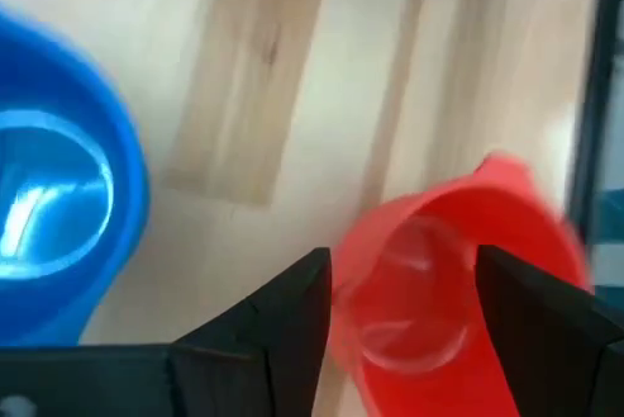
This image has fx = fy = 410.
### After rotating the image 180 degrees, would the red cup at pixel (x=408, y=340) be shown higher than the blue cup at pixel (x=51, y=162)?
yes

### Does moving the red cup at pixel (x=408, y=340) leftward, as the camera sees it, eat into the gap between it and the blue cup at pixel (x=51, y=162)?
yes

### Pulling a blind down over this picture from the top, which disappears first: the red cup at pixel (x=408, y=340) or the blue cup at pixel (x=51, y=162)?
the blue cup

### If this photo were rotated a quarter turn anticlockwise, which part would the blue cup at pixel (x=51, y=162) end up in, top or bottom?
bottom

